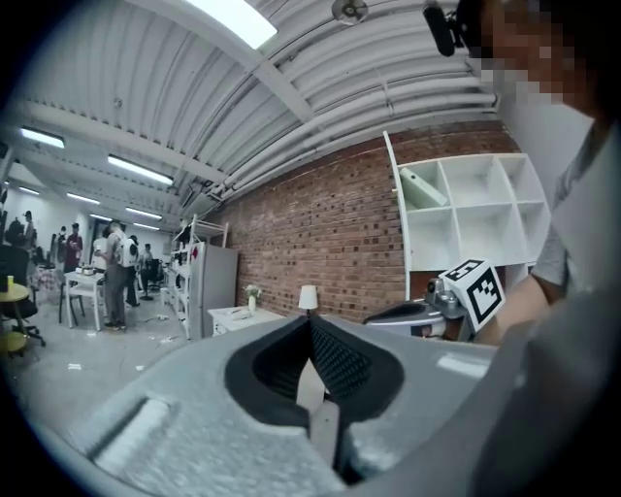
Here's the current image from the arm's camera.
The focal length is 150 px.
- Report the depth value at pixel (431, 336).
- Approx. 5.3 in.
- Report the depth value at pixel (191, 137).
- Approx. 56.8 in.
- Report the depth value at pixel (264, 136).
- Approx. 64.5 in.
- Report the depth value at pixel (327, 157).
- Approx. 59.7 in.
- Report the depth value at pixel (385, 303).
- Approx. 38.9 in.
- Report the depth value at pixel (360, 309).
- Approx. 42.6 in.
